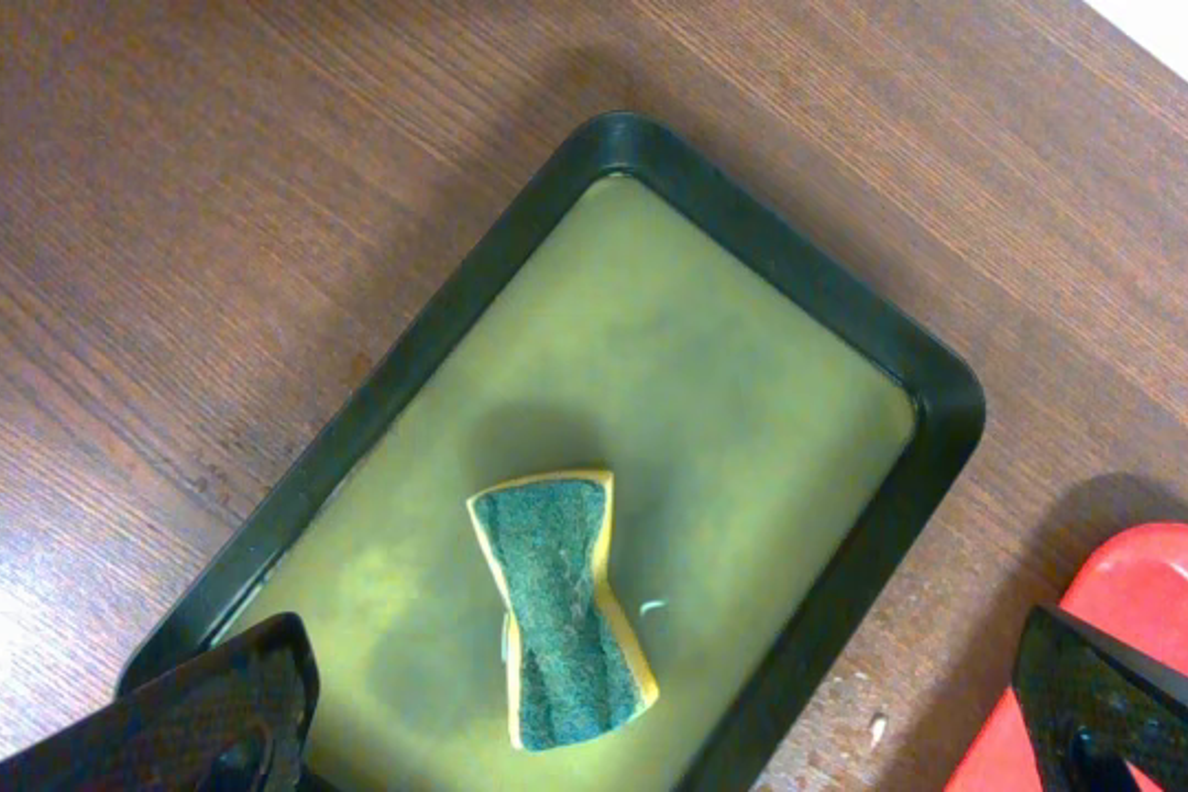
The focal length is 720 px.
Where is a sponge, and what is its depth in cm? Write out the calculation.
Position in the image: (584, 685)
Opposite edges: (541, 477), (589, 738)
Span in pixels = √((589 - 541)² + (738 - 477)²) = 265 px
Actual span ≈ 9.3 cm
Distance from the camera = focal length · actual span / span in pixels = 720 · 9.3 / 265 = 25.3 cm
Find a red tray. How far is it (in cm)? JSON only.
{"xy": [1169, 592], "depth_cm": 31.5}
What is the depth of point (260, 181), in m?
0.28
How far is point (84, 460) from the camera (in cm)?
26.2
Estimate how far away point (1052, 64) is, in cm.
34.4
